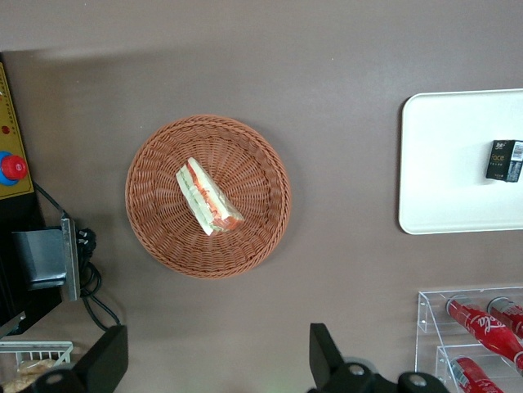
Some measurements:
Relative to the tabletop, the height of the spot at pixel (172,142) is 2.8 cm.
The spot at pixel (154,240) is 4.5 cm above the tabletop.
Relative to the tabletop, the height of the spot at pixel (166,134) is 5.0 cm.
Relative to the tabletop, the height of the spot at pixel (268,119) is 0.0 cm.
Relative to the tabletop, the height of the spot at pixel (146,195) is 2.8 cm.
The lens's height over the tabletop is 60.4 cm.
